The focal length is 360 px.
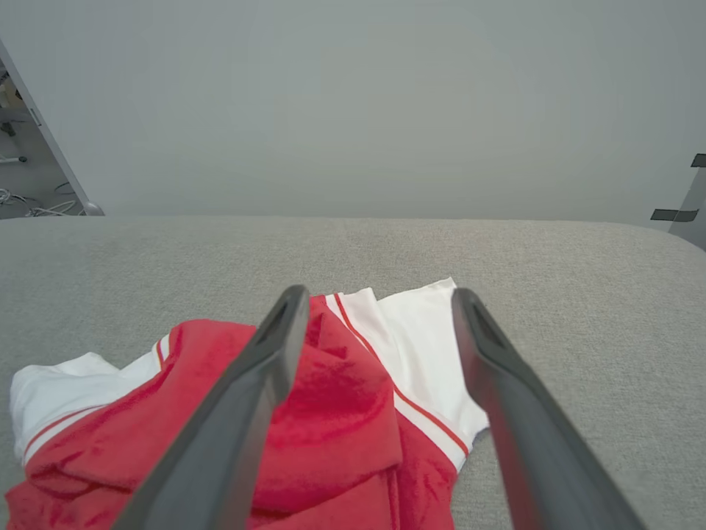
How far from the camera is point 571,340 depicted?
0.890ft

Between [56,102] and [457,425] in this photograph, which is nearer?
[457,425]

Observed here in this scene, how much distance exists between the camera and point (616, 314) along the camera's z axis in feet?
0.955

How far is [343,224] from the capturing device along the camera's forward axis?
1.474ft

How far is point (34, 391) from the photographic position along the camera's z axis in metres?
0.222

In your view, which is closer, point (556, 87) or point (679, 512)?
point (679, 512)

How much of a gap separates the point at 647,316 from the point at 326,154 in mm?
509

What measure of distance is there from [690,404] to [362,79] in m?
0.530

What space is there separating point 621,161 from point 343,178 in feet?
1.452

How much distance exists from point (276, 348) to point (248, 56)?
23.59 inches

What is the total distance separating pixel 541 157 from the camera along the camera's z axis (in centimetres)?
54.3

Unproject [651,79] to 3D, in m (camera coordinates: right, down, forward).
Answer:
(0.395, -0.245, 0.445)

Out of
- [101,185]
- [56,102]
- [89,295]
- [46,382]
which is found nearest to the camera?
[46,382]

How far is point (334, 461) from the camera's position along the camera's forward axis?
17.0cm

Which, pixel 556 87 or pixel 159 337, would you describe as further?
pixel 556 87

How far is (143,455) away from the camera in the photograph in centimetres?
17.5

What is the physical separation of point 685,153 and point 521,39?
0.968 ft

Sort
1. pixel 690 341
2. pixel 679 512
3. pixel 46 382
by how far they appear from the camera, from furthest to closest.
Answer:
pixel 690 341, pixel 46 382, pixel 679 512

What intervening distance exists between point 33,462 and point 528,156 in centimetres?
62.9

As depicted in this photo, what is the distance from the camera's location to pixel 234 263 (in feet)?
1.247

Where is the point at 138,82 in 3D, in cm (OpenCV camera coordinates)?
(-37.2, -31.8, 62.7)

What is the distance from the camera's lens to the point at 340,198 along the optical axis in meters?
0.678

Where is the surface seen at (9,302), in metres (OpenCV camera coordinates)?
(-0.343, 0.037, 0.361)
